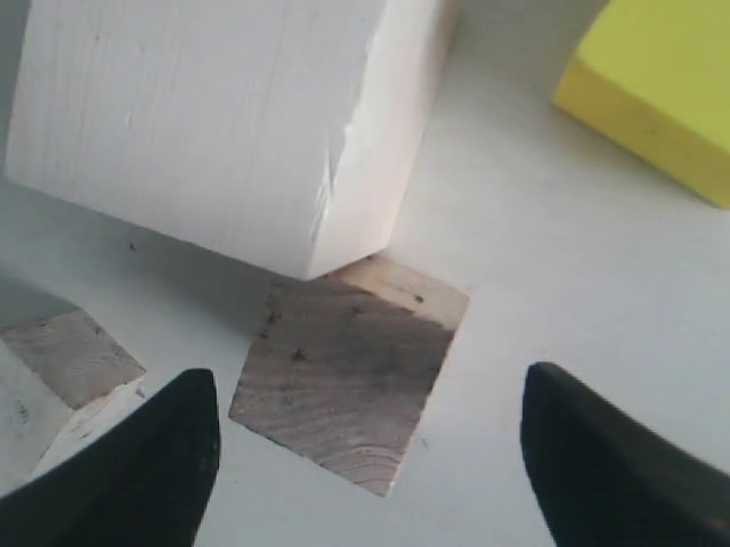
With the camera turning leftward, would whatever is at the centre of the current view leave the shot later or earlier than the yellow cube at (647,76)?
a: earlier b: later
b: later
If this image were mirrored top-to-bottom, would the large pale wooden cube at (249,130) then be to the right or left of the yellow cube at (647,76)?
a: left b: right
a: left
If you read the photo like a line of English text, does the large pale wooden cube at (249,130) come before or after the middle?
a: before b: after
a: before
